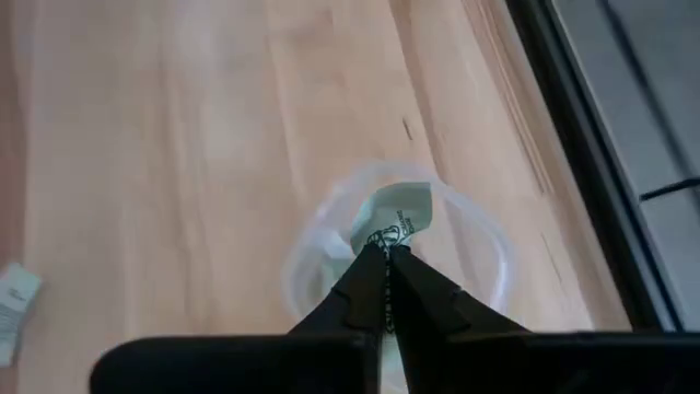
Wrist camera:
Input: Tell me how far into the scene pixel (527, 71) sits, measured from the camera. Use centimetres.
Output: 25.8 centimetres
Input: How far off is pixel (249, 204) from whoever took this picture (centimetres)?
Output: 19.5 centimetres
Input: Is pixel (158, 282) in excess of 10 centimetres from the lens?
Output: yes
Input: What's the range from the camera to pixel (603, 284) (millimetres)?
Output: 217 millimetres
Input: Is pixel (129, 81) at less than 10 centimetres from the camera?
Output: no
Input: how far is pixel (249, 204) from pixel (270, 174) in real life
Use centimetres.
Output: 2.1 centimetres
